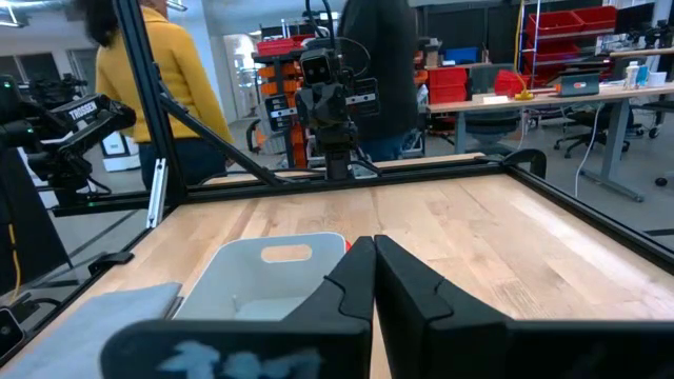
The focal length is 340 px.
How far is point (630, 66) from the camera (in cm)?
225.2
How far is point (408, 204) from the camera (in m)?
0.64
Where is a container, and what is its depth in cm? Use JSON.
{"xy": [597, 17], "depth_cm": 344.1}
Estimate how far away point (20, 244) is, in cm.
203.1
